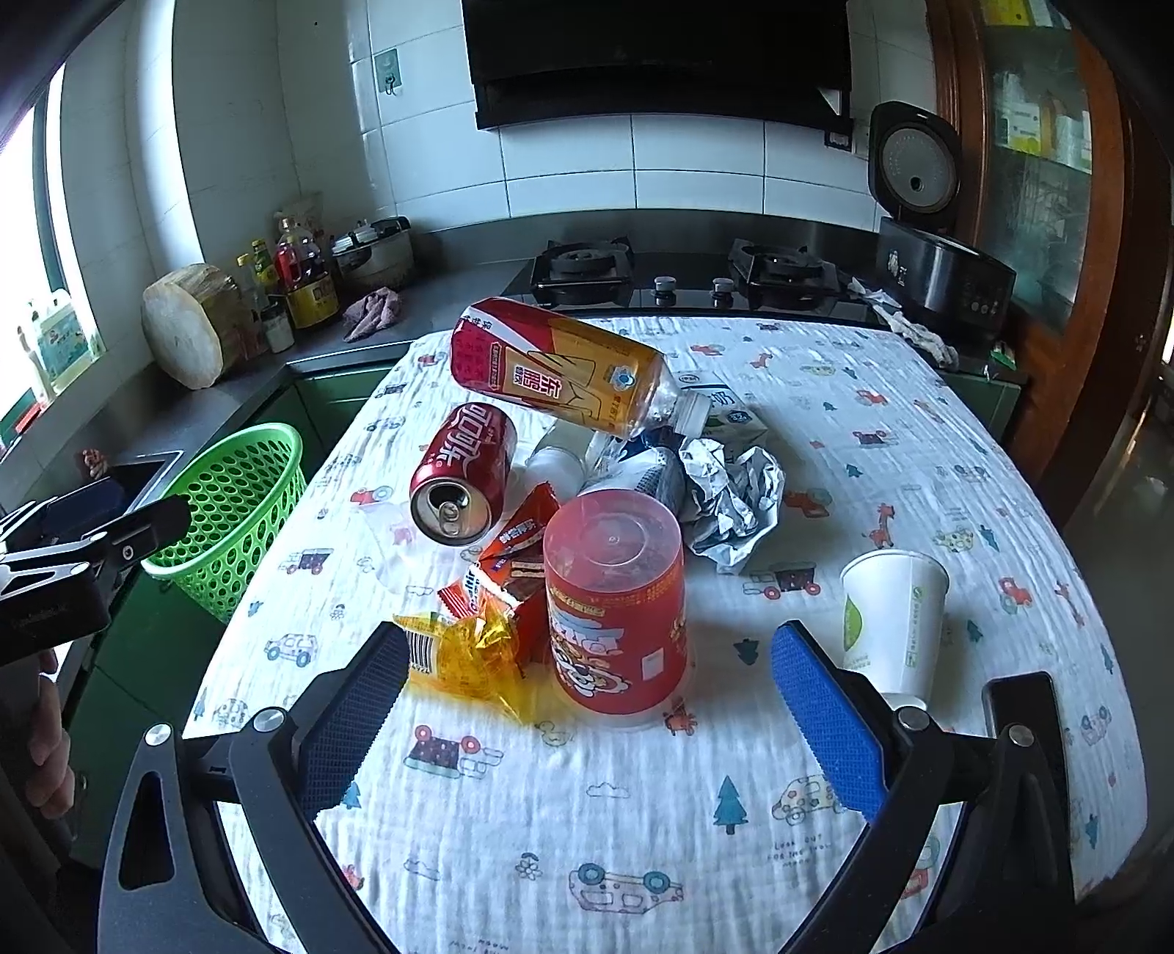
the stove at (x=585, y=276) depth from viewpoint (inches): 32.8
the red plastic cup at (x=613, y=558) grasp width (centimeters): 5.7
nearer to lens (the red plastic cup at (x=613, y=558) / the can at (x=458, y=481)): red plastic cup
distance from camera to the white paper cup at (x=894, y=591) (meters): 0.202
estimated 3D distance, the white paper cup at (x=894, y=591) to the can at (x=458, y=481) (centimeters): 26.4
